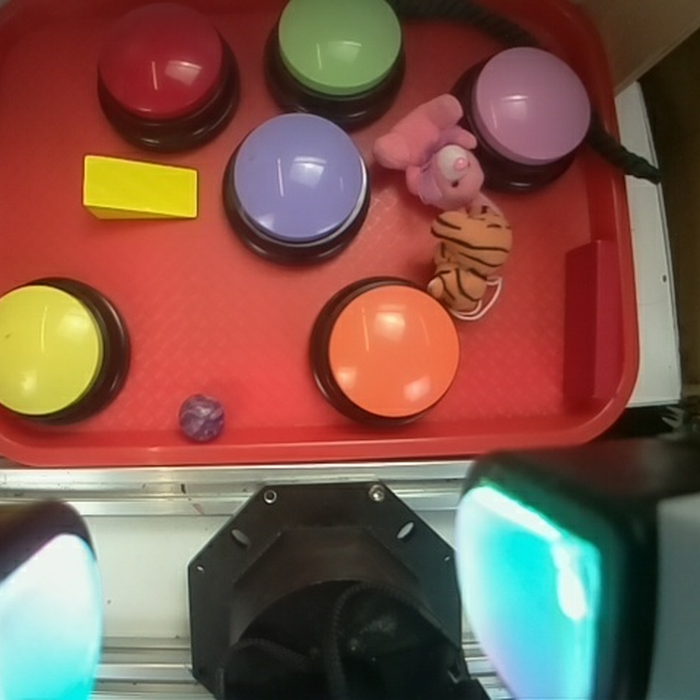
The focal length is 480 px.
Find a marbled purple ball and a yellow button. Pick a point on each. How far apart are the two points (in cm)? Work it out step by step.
Marbled purple ball: at (201, 417), depth ≈ 26.2 cm
Yellow button: at (41, 347), depth ≈ 24.7 cm
Gap across the image ≈ 9.0 cm
Depth gap = 26.2 − 24.7 = 1.5 cm
Total distance = √(gap across the image² + depth gap²) = √(9.0² + 1.5²) = 9.1 cm
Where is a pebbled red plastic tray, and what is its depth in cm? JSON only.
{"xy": [29, 234], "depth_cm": 28.6}
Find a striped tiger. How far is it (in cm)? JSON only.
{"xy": [471, 251], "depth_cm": 25.4}
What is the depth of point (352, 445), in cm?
27.0
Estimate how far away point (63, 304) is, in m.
0.251
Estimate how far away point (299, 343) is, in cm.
28.9
